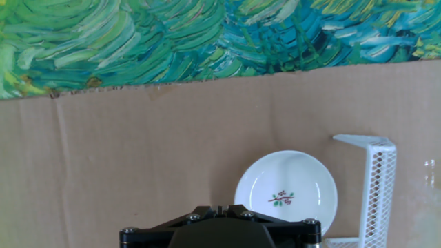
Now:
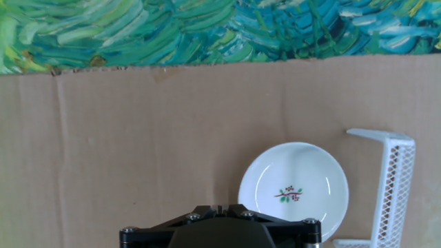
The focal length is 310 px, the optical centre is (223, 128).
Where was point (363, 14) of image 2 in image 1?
[344, 27]
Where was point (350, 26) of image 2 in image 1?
[332, 39]
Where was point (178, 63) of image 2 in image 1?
[171, 80]
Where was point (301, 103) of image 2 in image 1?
[289, 113]
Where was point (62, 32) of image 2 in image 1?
[58, 56]
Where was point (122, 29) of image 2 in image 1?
[117, 51]
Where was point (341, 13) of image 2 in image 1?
[323, 27]
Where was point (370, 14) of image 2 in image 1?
[351, 27]
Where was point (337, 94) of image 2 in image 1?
[323, 103]
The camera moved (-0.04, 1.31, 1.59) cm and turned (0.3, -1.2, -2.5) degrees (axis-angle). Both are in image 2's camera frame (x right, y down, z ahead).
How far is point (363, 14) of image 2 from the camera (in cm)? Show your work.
In image 1: (344, 27)
Lens distortion: small
With the camera's turn undone = (344, 27) rotated by (-0.3, 1.2, 2.5) degrees = (356, 33)
Disparity in y = 33 - 14 = 19 px
Pixels from centre = 33 - 128 = -95 px
Depth = (focal length * move down - pixels from centre * move ahead) / disparity = (310 * 1.31 - (-95) * 1.59) / 19 = (406.1 - (-151.05)) / 19 = 557.15 / 19 = 29.3 cm
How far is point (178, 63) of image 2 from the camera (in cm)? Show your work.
In image 1: (171, 80)
Lens distortion: small
With the camera's turn undone = (171, 80) rotated by (-0.3, 1.2, 2.5) degrees = (180, 80)
Disparity in y = 80 - 63 = 17 px
Pixels from centre = 80 - 128 = -48 px
Depth = (focal length * move down - pixels from centre * move ahead) / disparity = (310 * 1.31 - (-48) * 1.59) / 17 = (406.1 - (-76.32)) / 17 = 482.42 / 17 = 28.4 cm
